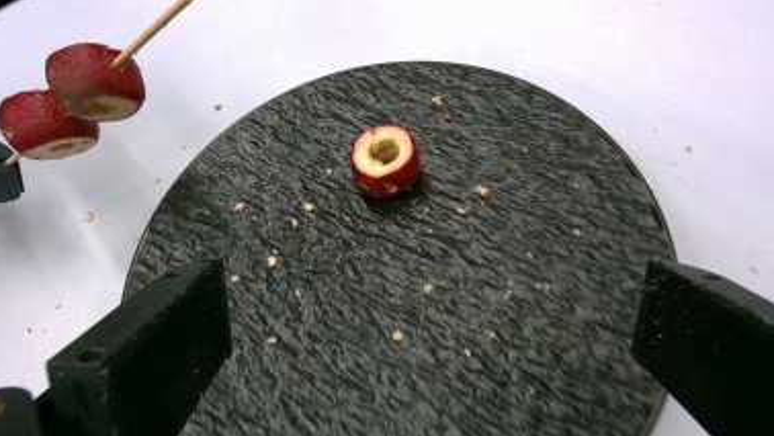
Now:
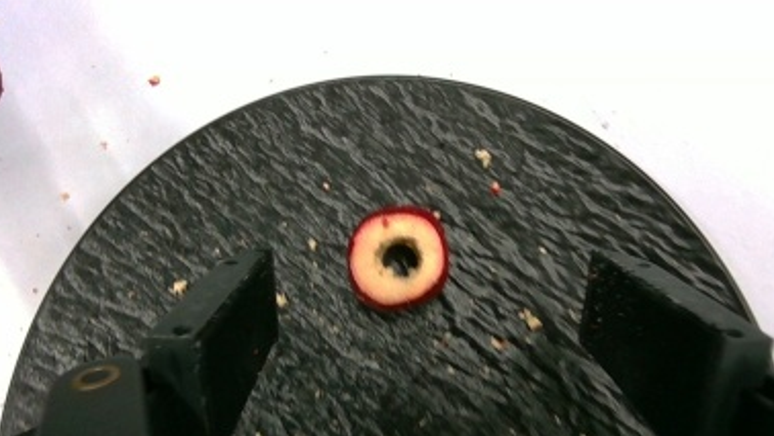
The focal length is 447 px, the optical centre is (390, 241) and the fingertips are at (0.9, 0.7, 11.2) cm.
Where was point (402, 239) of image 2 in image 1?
[385, 140]
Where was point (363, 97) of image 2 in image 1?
[355, 79]
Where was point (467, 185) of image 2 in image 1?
[428, 120]
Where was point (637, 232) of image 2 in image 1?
[544, 123]
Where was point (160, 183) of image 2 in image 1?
[223, 145]
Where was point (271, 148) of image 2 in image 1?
[295, 116]
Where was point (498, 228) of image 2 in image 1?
[453, 140]
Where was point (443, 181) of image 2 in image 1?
[412, 120]
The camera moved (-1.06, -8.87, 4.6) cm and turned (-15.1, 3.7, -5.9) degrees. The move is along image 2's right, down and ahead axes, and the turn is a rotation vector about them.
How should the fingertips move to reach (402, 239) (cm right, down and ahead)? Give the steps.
Match in image 1: (385, 140)
Lens distortion: small
Corrected for the turn = (385, 140) rotated by (15.1, -3.7, 5.9) degrees = (372, 3)
Parallax in y = 3 − 239 = -236 px
Pixels from centre = 3 − 241 = -238 px
Depth = (focal length × move down − pixels from centre × move ahead) ÷ parallax = (447 × (-8.87) − (-238) × 4.6) ÷ (-236) = (-3964.89 − (-1094.8)) ÷ (-236) = -2870.09 ÷ (-236) = 12.2 cm
Right of the camera = (x − centre x) × depth ÷ focal length = (402 − 390) × 12.2 ÷ 447 = 0.3 cm
Down from the camera = (y − centre y) × depth ÷ focal length = (239 − 241) × 12.2 ÷ 447 = -0.1 cm
Offset = (right, down, depth) − fingertips = (0.3, -0.1, 12.2) − (0.9, 0.7, 11.2) = (-0.6, -0.8, 1.0) cm
Between the fingers? maybe
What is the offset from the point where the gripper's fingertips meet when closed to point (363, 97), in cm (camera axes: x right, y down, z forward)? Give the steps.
Match in image 1: (355, 79)
Lens distortion: small
Corrected for the turn = (355, 79) rotated by (15.1, -3.7, 5.9) degrees = (344, -79)
Parallax in y = -79 − 97 = -176 px
Pixels from centre = -79 − 241 = -320 px
Depth = (focal length × move down − pixels from centre × move ahead) ÷ parallax = (447 × (-8.87) − (-320) × 4.6) ÷ (-176) = (-3964.89 − (-1472)) ÷ (-176) = -2492.89 ÷ (-176) = 14.2 cm
Right of the camera = (x − centre x) × depth ÷ focal length = (363 − 390) × 14.2 ÷ 447 = -0.9 cm
Down from the camera = (y − centre y) × depth ÷ focal length = (97 − 241) × 14.2 ÷ 447 = -4.6 cm
Offset = (right, down, depth) − fingertips = (-0.9, -4.6, 14.2) − (0.9, 0.7, 11.2) = (-1.8, -5.3, 3.0) cm
Between the fingers? no
